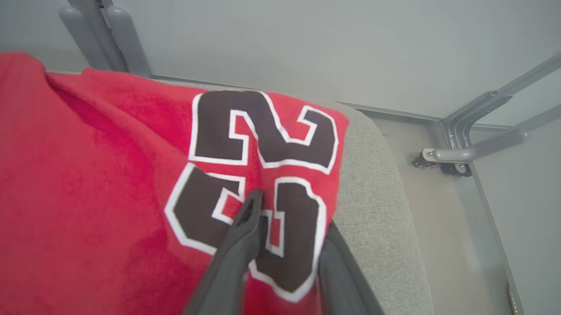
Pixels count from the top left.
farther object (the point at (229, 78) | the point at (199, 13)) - The point at (229, 78).
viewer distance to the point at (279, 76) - 24.0 inches.
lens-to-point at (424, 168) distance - 24.6 inches.
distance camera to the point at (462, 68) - 23.7 inches.
